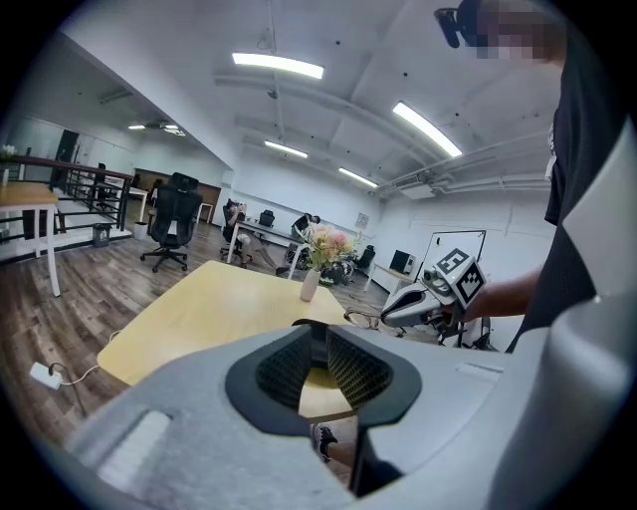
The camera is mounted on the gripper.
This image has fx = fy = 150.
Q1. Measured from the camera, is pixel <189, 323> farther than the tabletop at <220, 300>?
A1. no

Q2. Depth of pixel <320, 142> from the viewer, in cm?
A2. 386.0 cm

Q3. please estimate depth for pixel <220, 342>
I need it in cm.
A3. 25.4 cm

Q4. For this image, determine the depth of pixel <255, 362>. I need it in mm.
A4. 58 mm

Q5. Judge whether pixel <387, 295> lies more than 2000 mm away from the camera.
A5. yes

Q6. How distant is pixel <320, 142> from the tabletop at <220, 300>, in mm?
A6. 4877 mm

